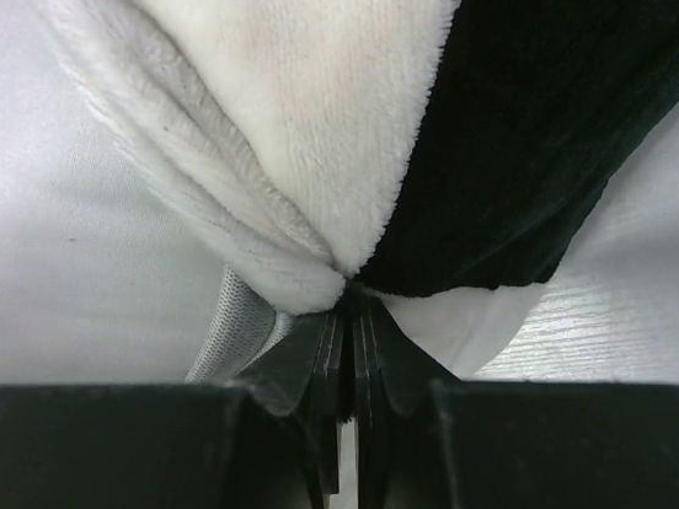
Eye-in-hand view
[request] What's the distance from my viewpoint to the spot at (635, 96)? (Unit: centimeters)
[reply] 13.8 cm.
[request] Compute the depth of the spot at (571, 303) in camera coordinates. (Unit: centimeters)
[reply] 18.4 cm.
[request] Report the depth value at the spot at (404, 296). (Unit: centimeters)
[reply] 16.0 cm.
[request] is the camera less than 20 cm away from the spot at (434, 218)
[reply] Yes.
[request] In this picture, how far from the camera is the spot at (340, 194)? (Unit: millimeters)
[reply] 116 mm.
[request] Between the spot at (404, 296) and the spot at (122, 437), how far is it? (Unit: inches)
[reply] 5.2 in.
